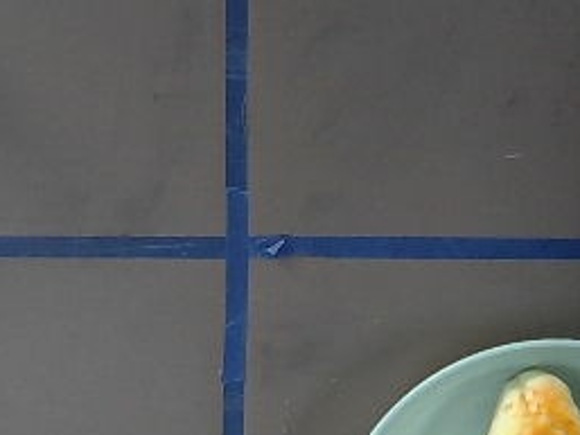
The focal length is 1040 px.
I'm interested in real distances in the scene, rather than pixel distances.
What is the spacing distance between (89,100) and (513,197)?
0.643 ft

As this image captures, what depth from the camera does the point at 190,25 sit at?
0.471m

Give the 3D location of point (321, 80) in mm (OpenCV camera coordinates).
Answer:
(14, -61, 475)

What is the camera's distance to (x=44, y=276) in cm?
46.8

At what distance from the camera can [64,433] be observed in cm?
47.0

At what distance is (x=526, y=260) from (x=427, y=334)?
0.056m

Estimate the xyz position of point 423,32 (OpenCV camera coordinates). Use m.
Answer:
(0.059, -0.082, 0.478)

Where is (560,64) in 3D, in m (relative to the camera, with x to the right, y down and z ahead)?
(0.120, -0.068, 0.483)

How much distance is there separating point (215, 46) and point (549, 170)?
16.0 centimetres

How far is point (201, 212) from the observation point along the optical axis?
18.61 inches

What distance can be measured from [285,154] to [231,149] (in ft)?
0.080

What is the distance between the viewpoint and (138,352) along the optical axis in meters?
0.471

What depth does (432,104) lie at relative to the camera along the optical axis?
47.9 cm

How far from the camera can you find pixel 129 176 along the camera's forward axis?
1.542ft

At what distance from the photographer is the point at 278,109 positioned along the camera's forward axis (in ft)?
1.556

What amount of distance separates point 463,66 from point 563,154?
0.060 meters

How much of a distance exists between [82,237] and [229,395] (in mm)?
99

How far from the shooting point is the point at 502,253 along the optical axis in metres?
0.483
